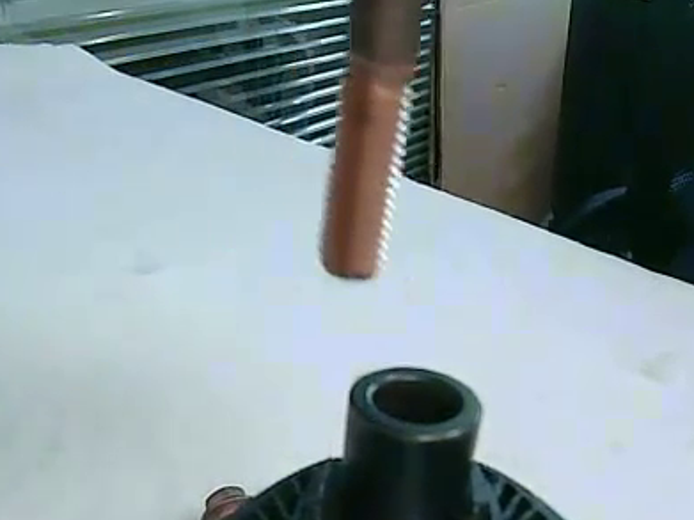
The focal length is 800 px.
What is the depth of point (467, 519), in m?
0.122
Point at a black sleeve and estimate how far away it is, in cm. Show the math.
Location: (409, 487)
Edge pixels: (341, 485), (468, 512)
Size in the image = √((468 − 341)² + (512 − 485)²) = 130 px
True size ≈ 2.0 cm
Distance = focal length × true size ÷ size in the image = 800 × 2.0 ÷ 130 = 12.3 cm
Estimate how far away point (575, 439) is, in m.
0.317
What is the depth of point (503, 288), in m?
0.420
